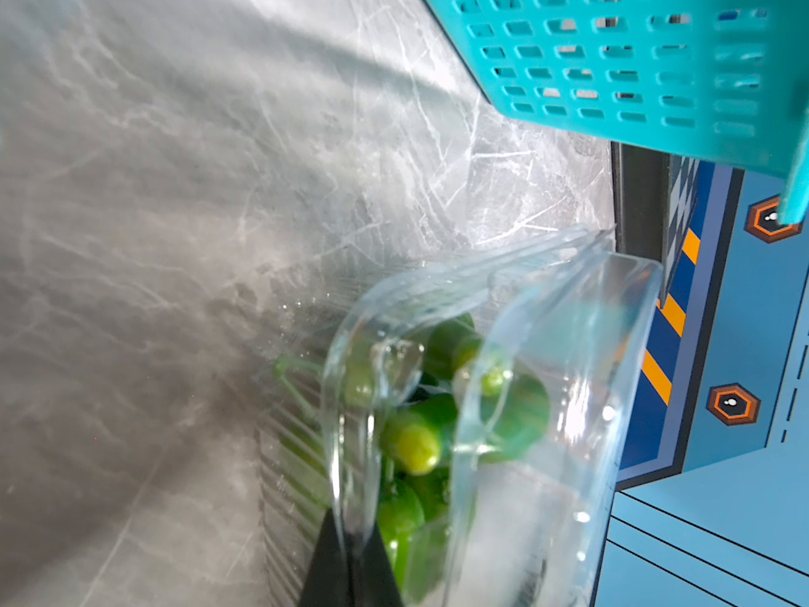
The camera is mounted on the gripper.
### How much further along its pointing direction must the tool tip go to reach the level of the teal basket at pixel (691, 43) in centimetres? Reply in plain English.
Looking down the gripper's axis, the fingertips are behind the teal basket by 5.8 cm.

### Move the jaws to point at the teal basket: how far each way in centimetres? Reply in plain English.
The lateral and vertical move bringing the gripper in line with the teal basket is 8.6 cm right and 9.4 cm up.

